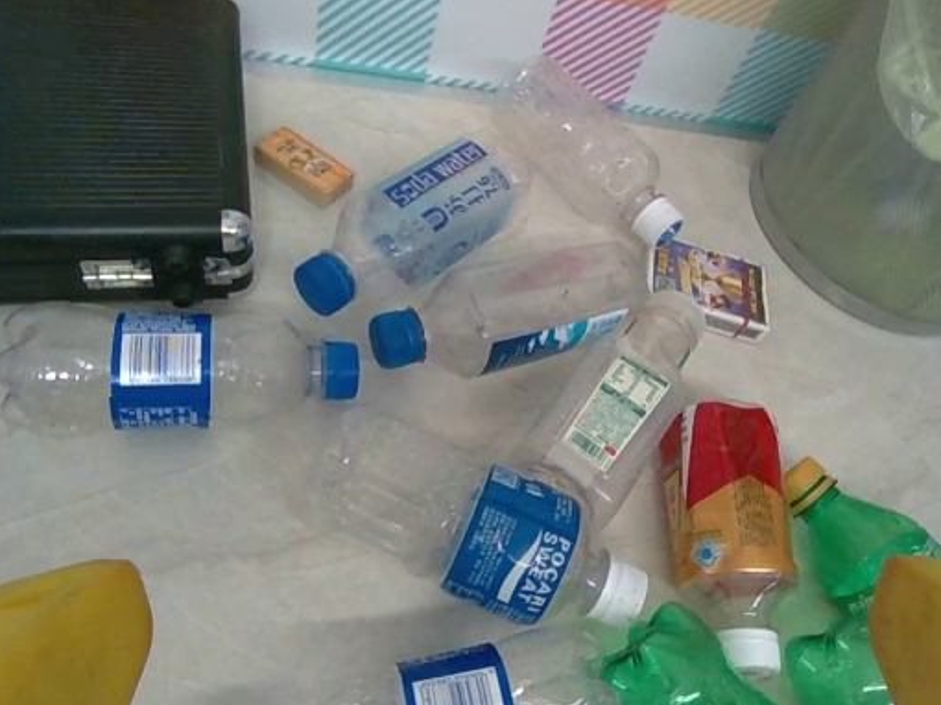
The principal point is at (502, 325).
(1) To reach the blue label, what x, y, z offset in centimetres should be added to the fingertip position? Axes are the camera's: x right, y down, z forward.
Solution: (-1.8, 10.9, 18.3)
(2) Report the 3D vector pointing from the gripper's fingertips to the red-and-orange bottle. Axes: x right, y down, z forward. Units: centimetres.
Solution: (11.0, 5.1, 26.6)
